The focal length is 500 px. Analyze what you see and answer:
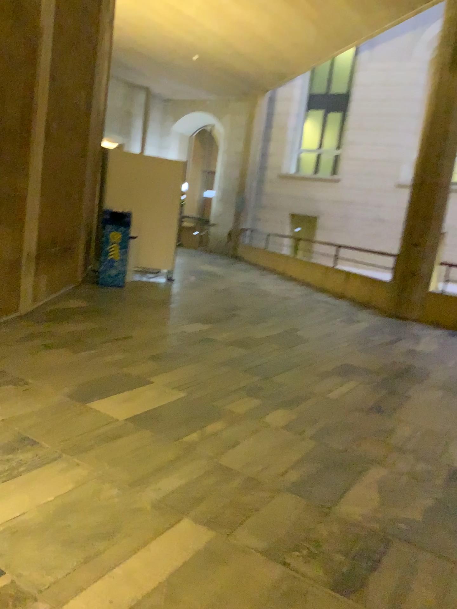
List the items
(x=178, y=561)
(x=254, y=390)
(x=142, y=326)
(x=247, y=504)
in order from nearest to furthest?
1. (x=178, y=561)
2. (x=247, y=504)
3. (x=254, y=390)
4. (x=142, y=326)

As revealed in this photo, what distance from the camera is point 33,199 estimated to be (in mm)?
4320

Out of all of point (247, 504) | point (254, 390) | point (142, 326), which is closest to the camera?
point (247, 504)

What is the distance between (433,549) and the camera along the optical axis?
6.22 feet

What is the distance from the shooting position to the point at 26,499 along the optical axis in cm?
187

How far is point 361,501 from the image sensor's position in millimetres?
2160

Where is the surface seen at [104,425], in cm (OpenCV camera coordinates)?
(-62, 65, 257)

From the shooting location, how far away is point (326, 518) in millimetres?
1996

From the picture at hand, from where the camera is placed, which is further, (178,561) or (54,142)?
(54,142)

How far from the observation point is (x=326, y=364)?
4.37 metres

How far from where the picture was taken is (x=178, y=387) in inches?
130

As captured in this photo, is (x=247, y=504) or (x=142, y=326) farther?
(x=142, y=326)

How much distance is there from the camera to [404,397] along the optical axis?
3730 mm

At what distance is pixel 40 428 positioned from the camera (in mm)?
2447

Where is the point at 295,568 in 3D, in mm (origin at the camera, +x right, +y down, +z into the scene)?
(226, 905, 1686)

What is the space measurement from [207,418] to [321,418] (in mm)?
719

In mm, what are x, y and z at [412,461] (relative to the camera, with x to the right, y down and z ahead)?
(965, 859, 2646)

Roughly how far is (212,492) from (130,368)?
1.58 meters

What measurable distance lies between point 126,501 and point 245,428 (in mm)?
985

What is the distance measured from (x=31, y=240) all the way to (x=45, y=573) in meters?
3.38

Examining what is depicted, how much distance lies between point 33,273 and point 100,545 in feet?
11.1

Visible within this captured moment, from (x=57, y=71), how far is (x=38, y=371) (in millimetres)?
2914

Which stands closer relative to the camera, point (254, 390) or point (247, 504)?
point (247, 504)
